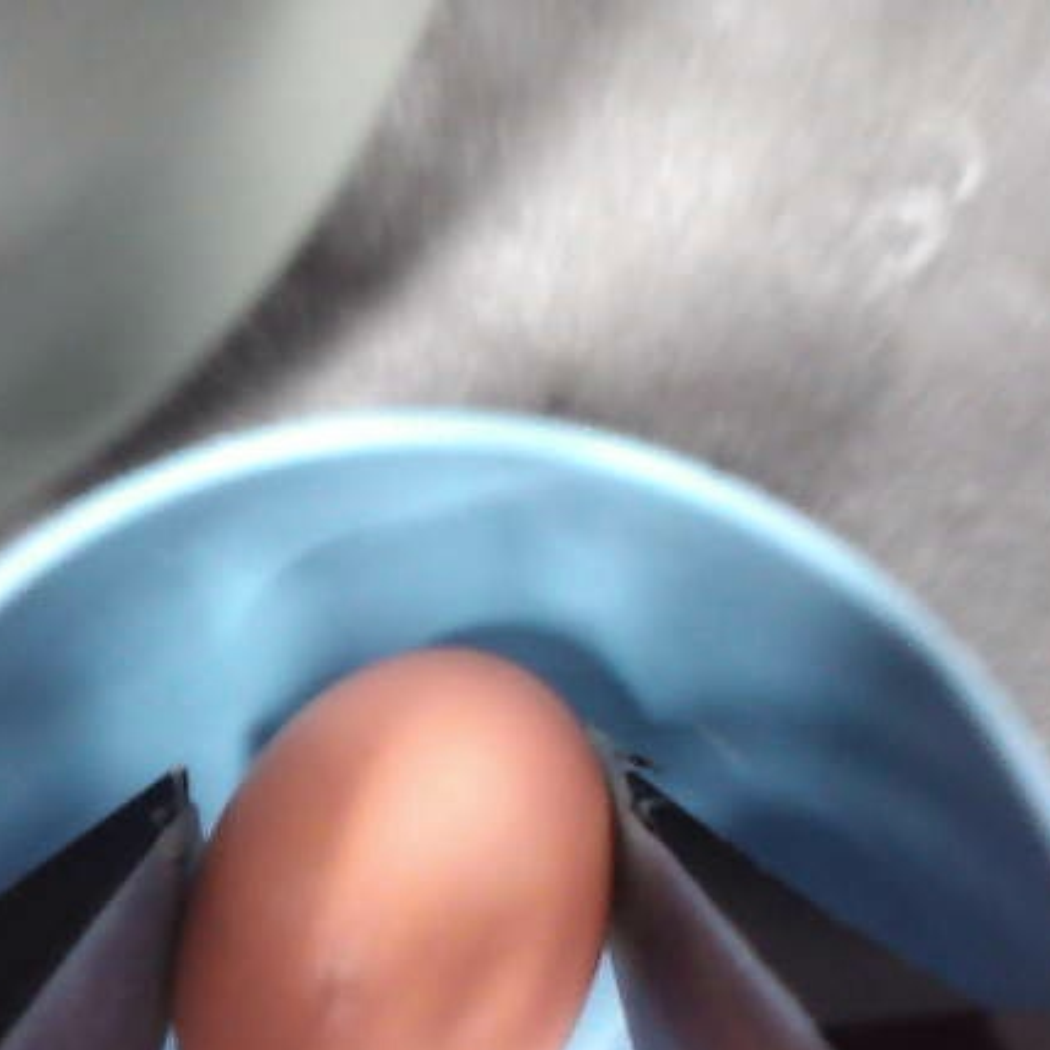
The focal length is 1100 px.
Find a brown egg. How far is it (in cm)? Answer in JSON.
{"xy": [397, 916], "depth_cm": 10.0}
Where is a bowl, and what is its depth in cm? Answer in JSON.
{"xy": [148, 635], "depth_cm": 11.8}
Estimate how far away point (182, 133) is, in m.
0.12
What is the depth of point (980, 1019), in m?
0.06
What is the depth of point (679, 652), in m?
0.12
